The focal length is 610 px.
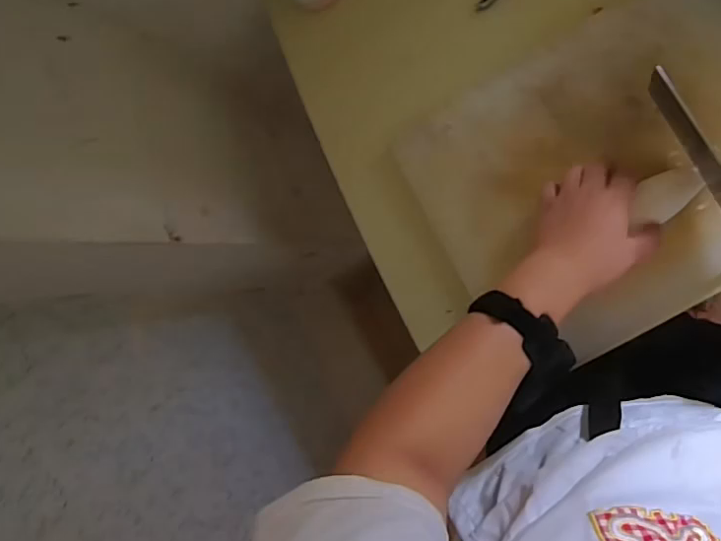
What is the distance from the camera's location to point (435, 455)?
38.3 cm

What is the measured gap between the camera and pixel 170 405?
0.710m

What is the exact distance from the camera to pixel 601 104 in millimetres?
555

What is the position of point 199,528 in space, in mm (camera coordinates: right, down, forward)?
(-197, 275, 614)

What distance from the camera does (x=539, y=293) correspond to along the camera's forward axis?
0.463 meters

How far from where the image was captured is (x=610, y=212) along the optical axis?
18.88 inches

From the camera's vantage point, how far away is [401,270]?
2.099 feet

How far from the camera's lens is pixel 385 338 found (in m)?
1.230

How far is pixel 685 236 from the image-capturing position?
514mm

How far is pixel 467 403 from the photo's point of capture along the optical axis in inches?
15.71
